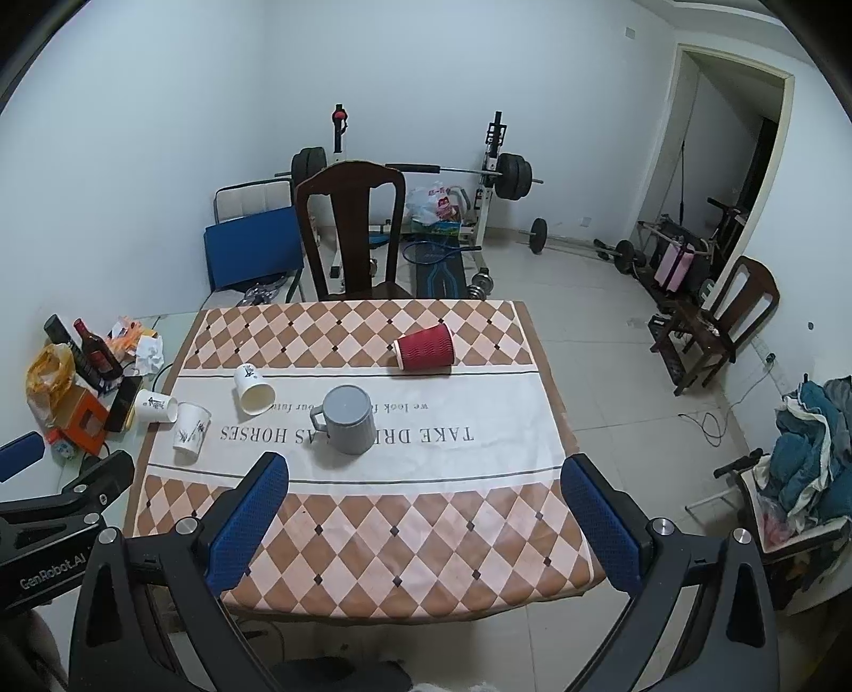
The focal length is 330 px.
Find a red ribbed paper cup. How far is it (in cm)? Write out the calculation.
Position in the image: (423, 347)
Endpoints: (396, 357), (452, 343)
Span in pixels = √((452 - 396)² + (357 - 343)²) = 58 px
True span ≈ 11.0 cm
Distance from the camera = focal length · true span / span in pixels = 330 · 11.0 / 58 = 62.6 cm
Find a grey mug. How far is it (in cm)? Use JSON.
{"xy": [347, 418], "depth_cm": 47.9}
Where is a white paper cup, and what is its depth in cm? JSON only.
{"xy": [253, 389], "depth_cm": 54.8}
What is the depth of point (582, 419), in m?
1.452
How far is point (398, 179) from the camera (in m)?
1.110
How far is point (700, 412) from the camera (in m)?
1.508
